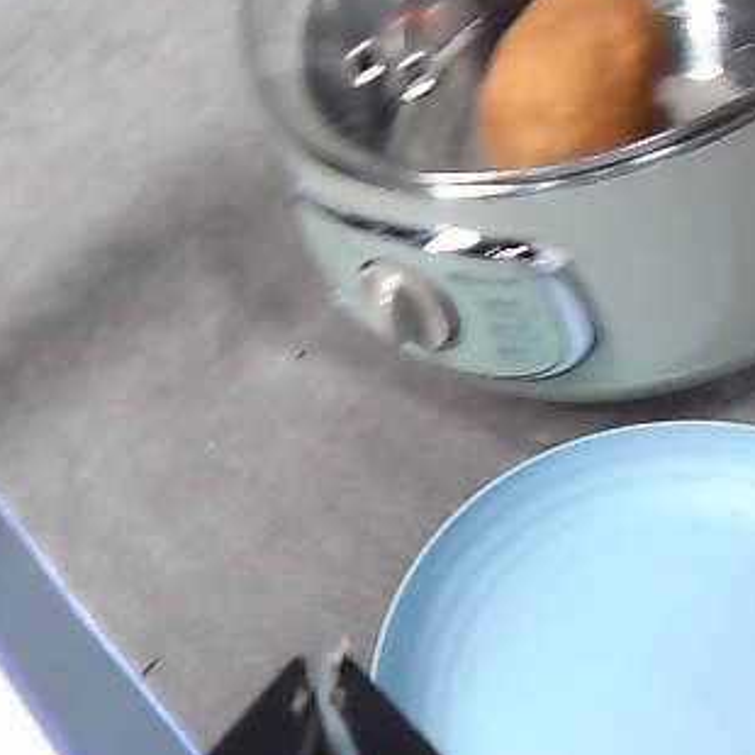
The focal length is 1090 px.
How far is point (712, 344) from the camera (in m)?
0.377
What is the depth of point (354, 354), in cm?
49.6
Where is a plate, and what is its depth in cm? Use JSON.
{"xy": [705, 649], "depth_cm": 36.8}
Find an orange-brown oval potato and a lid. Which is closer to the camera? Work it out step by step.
Orange-brown oval potato: pixel (571, 81), depth ≈ 38.5 cm
Lid: pixel (386, 1), depth ≈ 44.6 cm
Depths: 38.5 < 44.6
Answer: orange-brown oval potato
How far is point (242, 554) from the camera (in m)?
0.465
